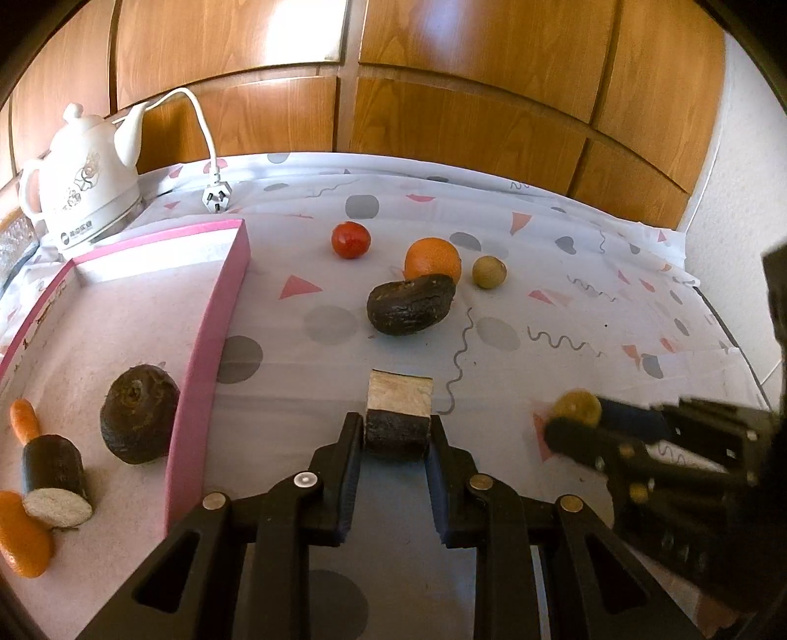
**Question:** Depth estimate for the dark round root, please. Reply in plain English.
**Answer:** Roughly 83 millimeters from the viewpoint.

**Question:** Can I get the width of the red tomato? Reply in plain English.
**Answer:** Best guess: 28 millimeters.

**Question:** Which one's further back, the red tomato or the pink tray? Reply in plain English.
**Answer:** The red tomato is farther.

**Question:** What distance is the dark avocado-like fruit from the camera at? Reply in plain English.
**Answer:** Approximately 147 millimeters.

